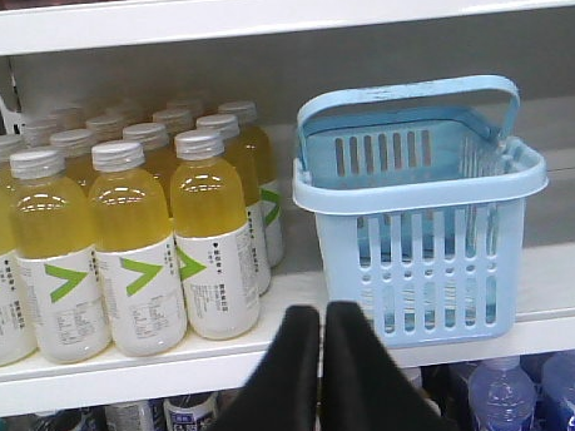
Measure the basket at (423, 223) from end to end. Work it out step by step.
Real size: about 21.2 cm
Edges: (408, 84), (437, 342)
Apparent size = sqrt((437 - 408)^2 + (342 - 84)^2) = 260 px
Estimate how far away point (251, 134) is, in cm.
63.5
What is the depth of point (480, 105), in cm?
84.2
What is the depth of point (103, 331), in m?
0.541
